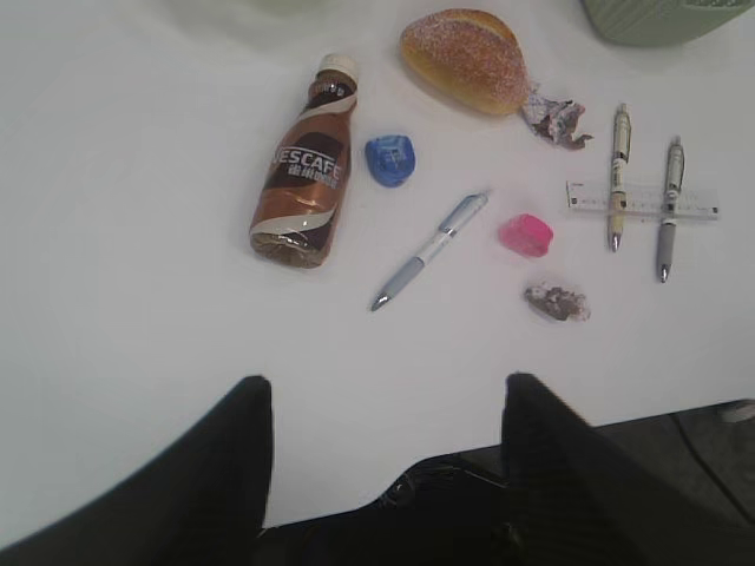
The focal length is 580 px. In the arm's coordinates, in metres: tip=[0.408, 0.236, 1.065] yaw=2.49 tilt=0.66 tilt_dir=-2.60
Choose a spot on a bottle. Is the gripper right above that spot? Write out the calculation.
Bottle: at (303, 179)
Where the gripper would land: (261, 405)
Error right in the image ≈ 0.015 m
Error up in the image ≈ 0.149 m
Image right, in the arm's axes = (cos(yaw), sin(yaw)) = (cos(2.49), sin(2.49)) = (-0.795, 0.606)
Image up, in the arm's axes = (-sin(yaw), cos(yaw)) = (-0.606, -0.795)
Move = error right * image right + error up * image up = 0.015 * (-0.795, 0.606) + 0.149 * (-0.606, -0.795) = (-0.102, -0.109) m
New position = tip + move = (0.408, 0.236) + (-0.102, -0.109) = (0.306, 0.127) m
Distance to move = sqrt((-0.102)^2 + (-0.109)^2) = 0.149 m
Lined up (within 0.02 m)? 0.149 >= 0.02, so no
